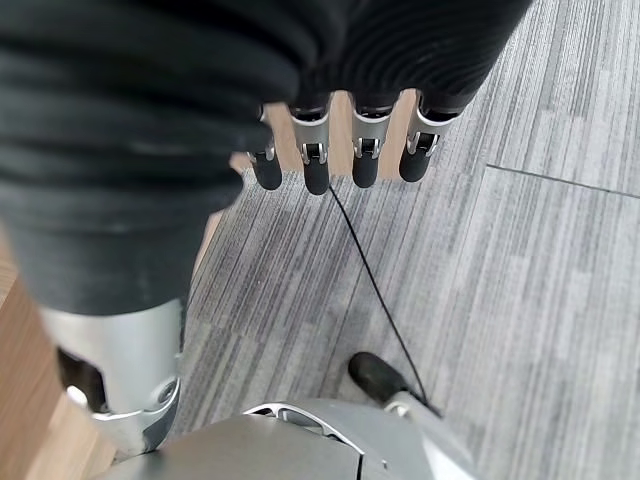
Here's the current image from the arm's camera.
Question: What's the z-distance of the surface at x=456, y=277 from the camera, in inches? Reply in plain English.
Answer: Approximately 23.4 in.

Question: Tell me which of the surface at x=460, y=288 and the surface at x=452, y=67 sits nearer to the lens. Reply in plain English.
Answer: Pretty sure it's the surface at x=452, y=67.

Question: When you look at this picture and think about how far things are from the camera, which would you say is nearer, the surface at x=246, y=318 or the surface at x=456, y=91? Reply in plain English.
Answer: the surface at x=456, y=91

Question: Camera-to-surface at x=481, y=105 range, in inches? Reply in plain English.
Answer: Maybe 26.5 in.

Question: What's the range from the camera to the surface at x=484, y=169, in inches? Reply in plain English.
Answer: Estimated at 25.1 in.

Question: Can you estimate how far the surface at x=481, y=105 is from the surface at x=456, y=91, in inches? Reply in plain English.
Answer: Approximately 28.8 in.

